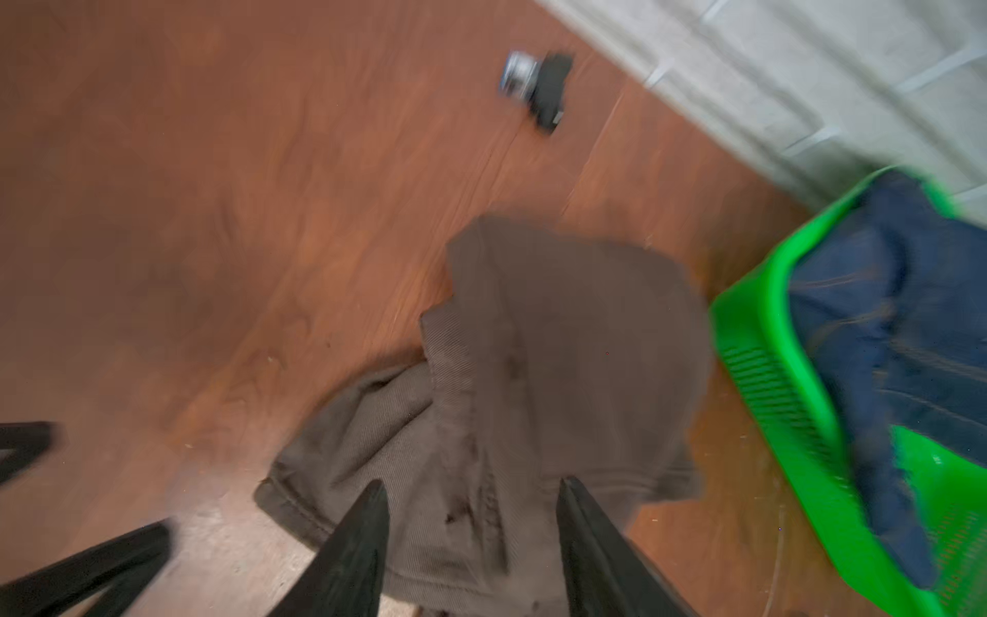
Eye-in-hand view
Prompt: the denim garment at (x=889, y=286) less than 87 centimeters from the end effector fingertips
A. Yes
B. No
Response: A

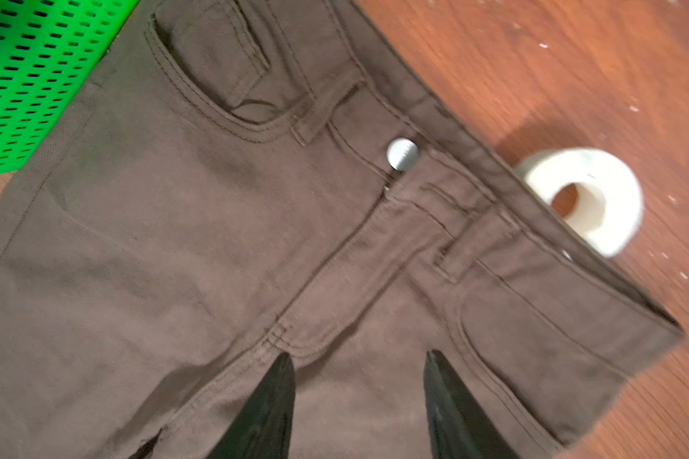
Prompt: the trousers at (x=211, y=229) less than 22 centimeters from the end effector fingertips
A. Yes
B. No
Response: A

